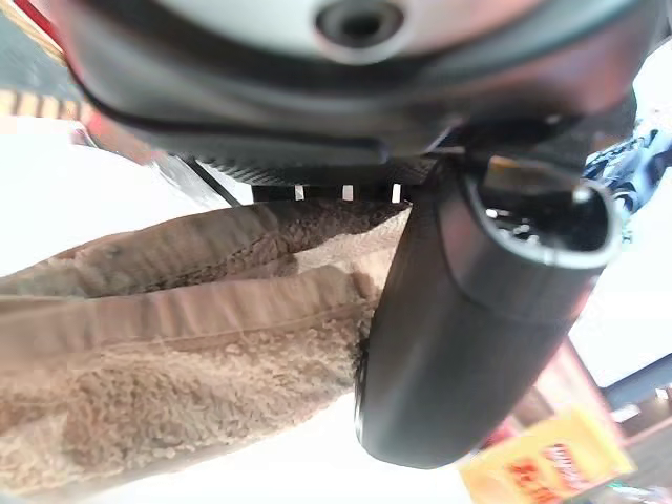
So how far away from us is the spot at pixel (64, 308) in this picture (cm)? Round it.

about 9 centimetres

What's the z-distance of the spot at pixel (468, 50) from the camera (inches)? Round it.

about 2 inches

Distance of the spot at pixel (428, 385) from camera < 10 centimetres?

yep

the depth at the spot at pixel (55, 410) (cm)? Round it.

about 9 centimetres

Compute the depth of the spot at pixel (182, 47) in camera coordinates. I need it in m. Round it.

about 0.04 metres

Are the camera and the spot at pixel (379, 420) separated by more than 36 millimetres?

yep

